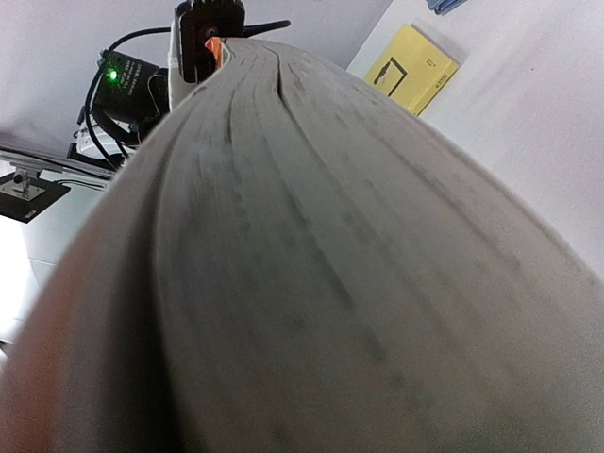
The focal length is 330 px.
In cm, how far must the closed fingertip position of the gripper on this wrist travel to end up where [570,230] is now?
24.7

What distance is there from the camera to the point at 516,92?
0.838 ft

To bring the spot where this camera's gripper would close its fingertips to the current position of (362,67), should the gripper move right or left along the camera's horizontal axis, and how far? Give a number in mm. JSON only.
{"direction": "right", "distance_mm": 117}

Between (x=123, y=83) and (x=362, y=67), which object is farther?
(x=362, y=67)

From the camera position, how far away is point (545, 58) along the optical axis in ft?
0.734

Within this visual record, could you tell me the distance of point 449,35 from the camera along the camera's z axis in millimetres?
344

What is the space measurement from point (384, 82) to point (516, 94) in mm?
214

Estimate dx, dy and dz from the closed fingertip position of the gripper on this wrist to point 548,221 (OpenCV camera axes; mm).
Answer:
(211, -56, 122)

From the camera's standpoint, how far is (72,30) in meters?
0.439

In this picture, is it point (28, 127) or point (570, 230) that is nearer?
point (570, 230)

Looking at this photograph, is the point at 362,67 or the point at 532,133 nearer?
the point at 532,133

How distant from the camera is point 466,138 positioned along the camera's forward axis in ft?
1.017

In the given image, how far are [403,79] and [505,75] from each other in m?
0.154

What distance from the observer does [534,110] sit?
0.236m

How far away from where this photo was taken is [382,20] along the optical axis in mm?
486

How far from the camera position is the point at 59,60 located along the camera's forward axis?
47.7cm

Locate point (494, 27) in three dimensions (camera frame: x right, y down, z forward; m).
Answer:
(0.232, -0.231, 0.279)

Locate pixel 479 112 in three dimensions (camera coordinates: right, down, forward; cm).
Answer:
(19.8, -12.3, 29.6)

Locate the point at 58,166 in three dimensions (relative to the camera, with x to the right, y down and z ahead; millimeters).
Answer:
(-596, -152, 659)

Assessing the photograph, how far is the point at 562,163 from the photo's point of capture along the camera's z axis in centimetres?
20.9

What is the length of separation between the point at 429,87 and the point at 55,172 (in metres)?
0.839

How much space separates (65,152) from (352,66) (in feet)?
2.258

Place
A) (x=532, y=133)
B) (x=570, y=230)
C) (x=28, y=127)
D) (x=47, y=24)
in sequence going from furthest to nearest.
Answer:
(x=28, y=127)
(x=47, y=24)
(x=532, y=133)
(x=570, y=230)

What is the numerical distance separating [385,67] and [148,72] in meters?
0.346

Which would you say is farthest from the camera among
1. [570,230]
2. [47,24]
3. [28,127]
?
[28,127]

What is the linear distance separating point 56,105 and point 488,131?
791mm
